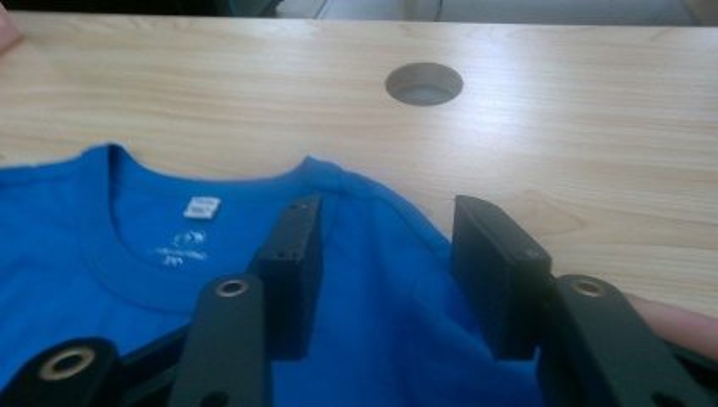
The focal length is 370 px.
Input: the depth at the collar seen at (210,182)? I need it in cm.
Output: The depth is 19.9 cm.
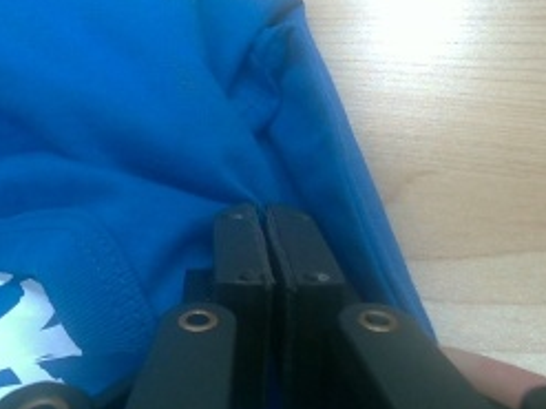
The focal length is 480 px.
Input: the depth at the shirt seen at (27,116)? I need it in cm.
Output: The depth is 12.4 cm.
